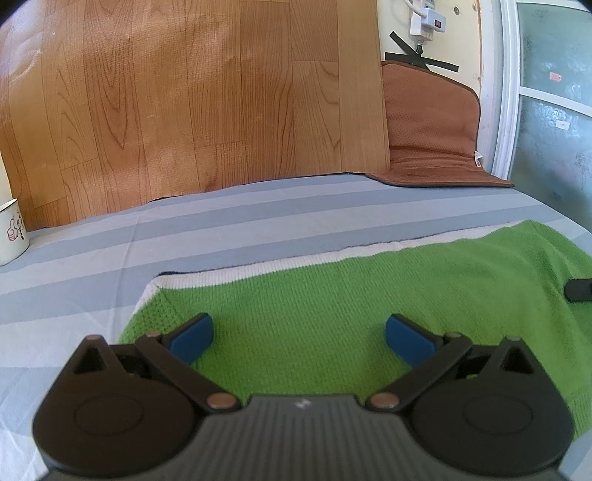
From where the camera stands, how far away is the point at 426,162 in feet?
1.823

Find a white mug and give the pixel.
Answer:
(11,231)

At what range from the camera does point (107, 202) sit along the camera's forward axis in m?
0.405

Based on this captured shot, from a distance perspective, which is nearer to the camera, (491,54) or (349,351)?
(349,351)

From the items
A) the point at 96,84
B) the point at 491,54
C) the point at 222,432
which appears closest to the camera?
the point at 222,432

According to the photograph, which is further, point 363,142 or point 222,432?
point 363,142

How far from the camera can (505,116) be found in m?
0.509

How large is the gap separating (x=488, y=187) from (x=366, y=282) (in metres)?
0.493

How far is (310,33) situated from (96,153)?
43.8cm

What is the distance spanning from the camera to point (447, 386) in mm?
60

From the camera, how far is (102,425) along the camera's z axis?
41mm

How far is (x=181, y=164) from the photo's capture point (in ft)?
1.419

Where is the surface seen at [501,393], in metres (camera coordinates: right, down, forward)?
(0.053, 0.037, 0.051)

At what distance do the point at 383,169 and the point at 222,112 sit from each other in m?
0.326

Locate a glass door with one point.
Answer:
(555,111)

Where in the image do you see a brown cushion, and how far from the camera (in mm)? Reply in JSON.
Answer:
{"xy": [429, 129], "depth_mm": 531}

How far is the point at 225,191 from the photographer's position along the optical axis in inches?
17.80

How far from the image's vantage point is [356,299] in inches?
6.48

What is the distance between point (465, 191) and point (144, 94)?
0.591 meters

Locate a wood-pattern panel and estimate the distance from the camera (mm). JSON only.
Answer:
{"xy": [185, 111], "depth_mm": 388}

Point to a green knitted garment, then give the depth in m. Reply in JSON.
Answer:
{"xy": [333, 296], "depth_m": 0.166}

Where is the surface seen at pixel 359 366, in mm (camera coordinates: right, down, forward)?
(29, 57, 128)

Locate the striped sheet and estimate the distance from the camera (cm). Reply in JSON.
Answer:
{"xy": [259, 214], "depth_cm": 35.1}
